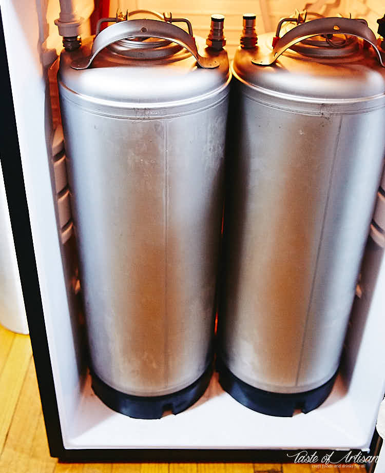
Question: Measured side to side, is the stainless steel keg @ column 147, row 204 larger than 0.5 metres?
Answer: No

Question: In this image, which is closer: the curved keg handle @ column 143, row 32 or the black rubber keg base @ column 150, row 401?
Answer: The curved keg handle

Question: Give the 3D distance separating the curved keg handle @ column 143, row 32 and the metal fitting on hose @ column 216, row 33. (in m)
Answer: Approximately 0.15 metres

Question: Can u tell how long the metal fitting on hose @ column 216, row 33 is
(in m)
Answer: Approximately 0.05 metres

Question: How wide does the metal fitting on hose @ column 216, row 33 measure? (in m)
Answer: Approximately 0.02 metres

